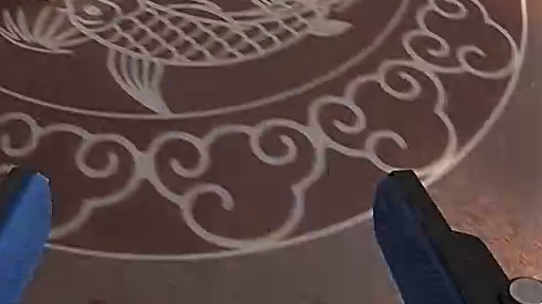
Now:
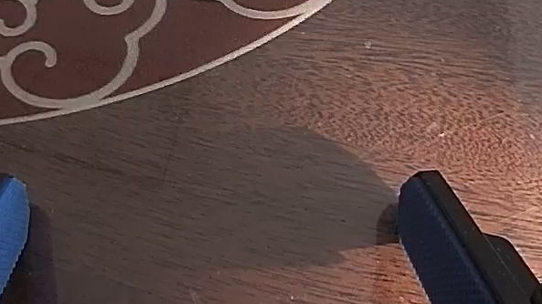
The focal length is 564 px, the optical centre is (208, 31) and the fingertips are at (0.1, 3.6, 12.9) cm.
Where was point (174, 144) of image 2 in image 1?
[335, 281]
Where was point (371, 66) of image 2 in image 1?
[486, 219]
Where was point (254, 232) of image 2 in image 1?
out of view
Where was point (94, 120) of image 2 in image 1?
[269, 259]
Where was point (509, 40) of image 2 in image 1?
out of view
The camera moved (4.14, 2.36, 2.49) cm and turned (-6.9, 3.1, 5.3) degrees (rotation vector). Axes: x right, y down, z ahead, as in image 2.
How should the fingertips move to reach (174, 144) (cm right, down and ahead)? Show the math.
Same point in image 1: (335, 281)
Lens distortion: too large to triangulate
Estimated depth ≈ 12.7 cm
Right of the camera = (x - centre x) × depth / focal length = (174 - 208) × 12.7 / 564 = -0.8 cm
Down from the camera = (y - centre y) × depth / focal length = (144 - 31) × 12.7 / 564 = 2.5 cm
Offset = (right, down, depth) - fingertips = (-0.8, 2.5, 12.7) - (0.1, 3.6, 12.9) = (-0.9, -1.1, -0.2) cm
Would the fingertips close on that exact spot? maybe
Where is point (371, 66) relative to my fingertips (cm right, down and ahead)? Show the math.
Same point in image 1: (486, 219)
Lens distortion: too large to triangulate
Estimated depth ≈ 14.0 cm
Right of the camera ≈ 4.2 cm
Down from the camera ≈ 0.9 cm
Offset = (right, down, depth) - fingertips = (4.2, 0.9, 14.0) - (0.1, 3.6, 12.9) = (4.1, -2.7, 1.1) cm
Would the fingertips close on that exact spot? no
